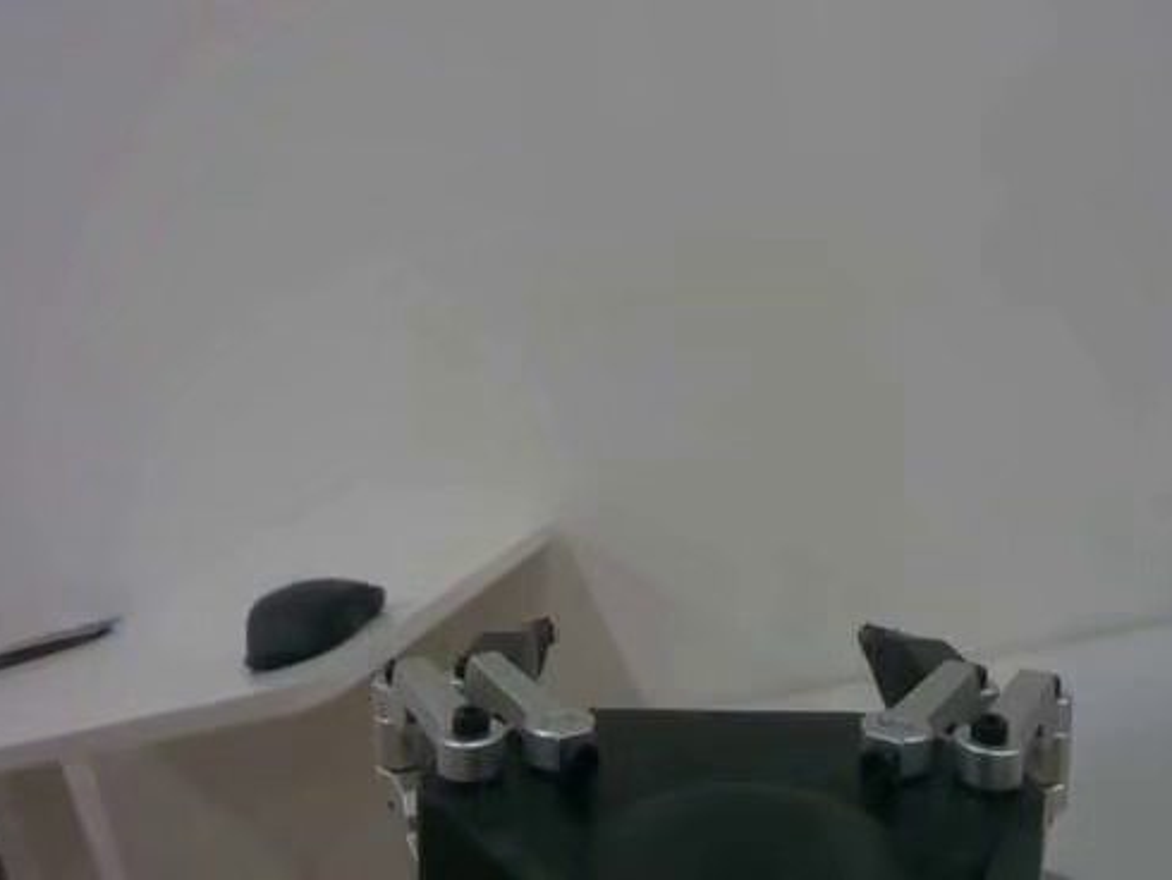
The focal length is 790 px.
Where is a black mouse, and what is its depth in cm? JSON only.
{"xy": [309, 615], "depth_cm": 46.5}
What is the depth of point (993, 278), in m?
0.63
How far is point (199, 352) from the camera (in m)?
0.77
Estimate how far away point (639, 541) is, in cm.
71.9
